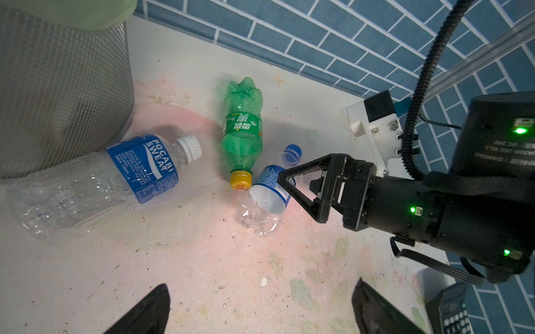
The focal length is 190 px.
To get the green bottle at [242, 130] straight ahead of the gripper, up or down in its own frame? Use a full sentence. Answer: For pointing at the green bottle at [242, 130], the required vertical shift in the tool frame is up.
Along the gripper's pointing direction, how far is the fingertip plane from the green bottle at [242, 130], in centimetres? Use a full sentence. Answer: Along the gripper's pointing direction, the green bottle at [242, 130] lies ahead of the fingertips by 19.8 cm.
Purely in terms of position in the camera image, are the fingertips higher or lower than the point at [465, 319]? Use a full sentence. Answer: The fingertips are higher in the camera image.
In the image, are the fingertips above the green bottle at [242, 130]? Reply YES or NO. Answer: NO.
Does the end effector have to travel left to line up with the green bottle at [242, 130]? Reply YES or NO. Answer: YES
